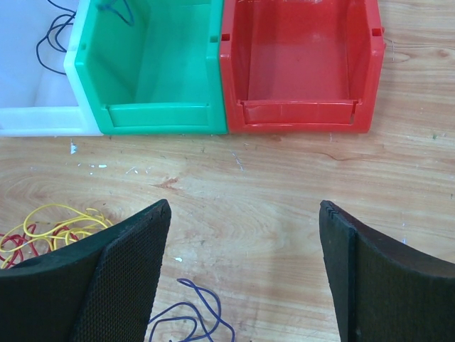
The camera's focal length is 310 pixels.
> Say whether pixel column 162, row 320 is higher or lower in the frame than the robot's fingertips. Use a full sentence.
In the frame, pixel column 162, row 320 appears lower than the robot's fingertips.
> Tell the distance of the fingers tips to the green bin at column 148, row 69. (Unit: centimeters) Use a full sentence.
The gap between the jaw tips and the green bin at column 148, row 69 is about 25 centimeters.
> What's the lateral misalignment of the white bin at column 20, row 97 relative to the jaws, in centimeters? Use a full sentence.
With respect to the gripper tips, the lateral displacement of the white bin at column 20, row 97 is 25 centimeters to the left.
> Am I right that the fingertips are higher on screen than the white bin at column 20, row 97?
No.
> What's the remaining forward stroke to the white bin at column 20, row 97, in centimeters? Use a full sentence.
The forward offset of the white bin at column 20, row 97 from the gripper's fingertips along the gripper's pointing direction is 18 centimeters.
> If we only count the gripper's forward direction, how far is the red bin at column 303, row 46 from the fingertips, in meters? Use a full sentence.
In the gripper's forward direction, the gap from the tips to the red bin at column 303, row 46 measures 0.22 meters.
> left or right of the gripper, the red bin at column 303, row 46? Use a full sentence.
Aligning the TCP with the red bin at column 303, row 46 requires a shift to the right.
